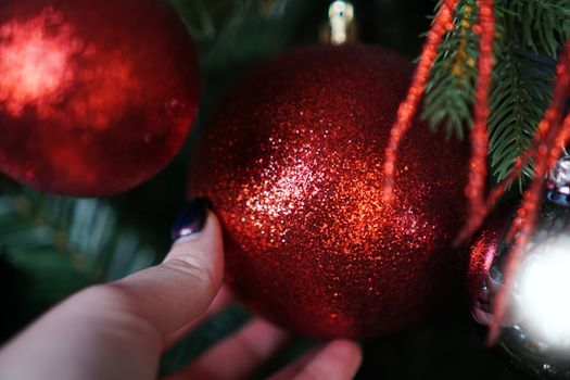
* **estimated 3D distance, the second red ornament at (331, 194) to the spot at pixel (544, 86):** 6 cm
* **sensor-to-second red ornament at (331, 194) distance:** 21 cm
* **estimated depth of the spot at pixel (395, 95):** 21 cm
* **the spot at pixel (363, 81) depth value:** 22 cm
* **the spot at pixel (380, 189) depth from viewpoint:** 21 cm
